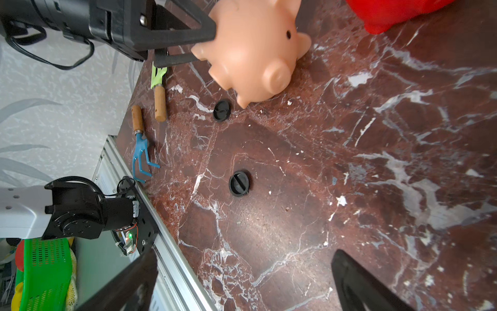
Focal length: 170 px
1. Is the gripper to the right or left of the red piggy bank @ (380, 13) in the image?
Left.
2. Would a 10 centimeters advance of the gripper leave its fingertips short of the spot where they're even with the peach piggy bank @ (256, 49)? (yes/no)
Yes.
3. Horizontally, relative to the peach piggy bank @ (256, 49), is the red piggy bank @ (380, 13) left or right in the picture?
Right.
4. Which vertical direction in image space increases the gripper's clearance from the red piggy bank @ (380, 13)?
Down.
